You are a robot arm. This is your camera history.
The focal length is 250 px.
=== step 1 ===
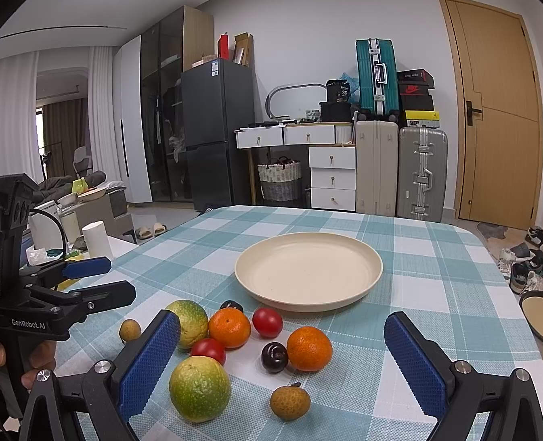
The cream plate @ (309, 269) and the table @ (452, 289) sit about 0.22 m from each other.
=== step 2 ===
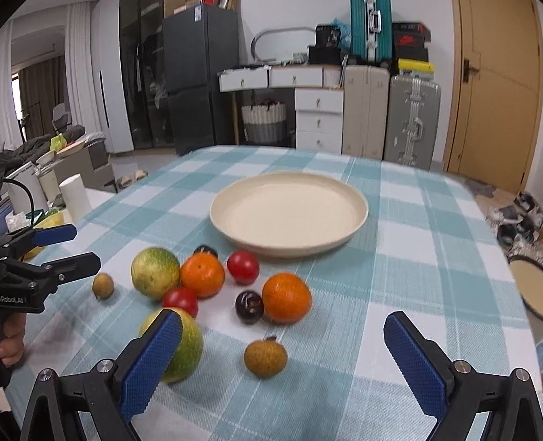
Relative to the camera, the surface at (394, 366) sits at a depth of 0.15 m.
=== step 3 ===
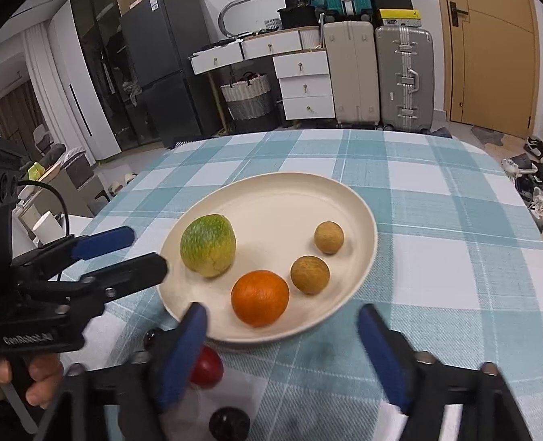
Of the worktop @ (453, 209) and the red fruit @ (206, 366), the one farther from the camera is the worktop.
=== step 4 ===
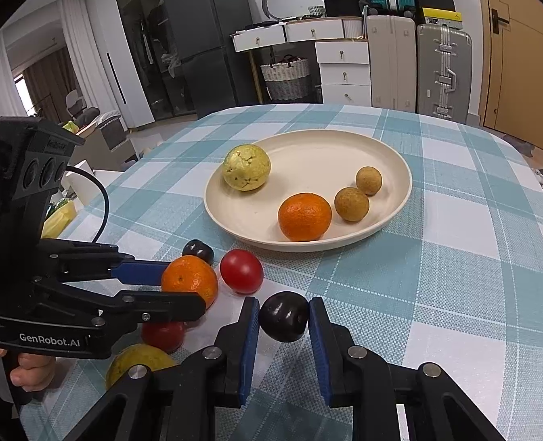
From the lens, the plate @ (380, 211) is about 0.21 m away.
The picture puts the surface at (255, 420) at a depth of 0.11 m.
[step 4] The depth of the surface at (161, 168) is 0.40 m.
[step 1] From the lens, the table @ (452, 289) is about 0.27 m away.
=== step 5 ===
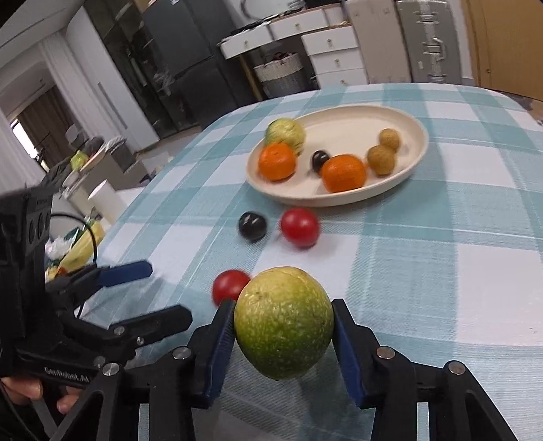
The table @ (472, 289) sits 0.12 m from the camera.
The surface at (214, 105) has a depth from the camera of 2.33 m.
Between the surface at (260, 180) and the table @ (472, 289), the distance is 0.23 m.
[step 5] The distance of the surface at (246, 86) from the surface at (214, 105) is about 0.39 m.
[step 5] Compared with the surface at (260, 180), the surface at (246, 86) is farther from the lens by 1.91 m.
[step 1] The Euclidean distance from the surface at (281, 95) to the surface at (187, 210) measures 1.77 m.
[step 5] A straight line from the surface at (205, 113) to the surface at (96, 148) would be 1.22 m long.
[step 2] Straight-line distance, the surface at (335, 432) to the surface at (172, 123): 2.94 m.
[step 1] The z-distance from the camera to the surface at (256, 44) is 2.32 m.
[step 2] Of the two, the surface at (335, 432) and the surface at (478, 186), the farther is the surface at (478, 186).
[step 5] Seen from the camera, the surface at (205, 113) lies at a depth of 2.46 m.
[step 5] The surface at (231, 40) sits 1.64 m from the camera.
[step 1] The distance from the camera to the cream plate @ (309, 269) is 0.36 m.
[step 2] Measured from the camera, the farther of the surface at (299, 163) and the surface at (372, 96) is the surface at (372, 96).
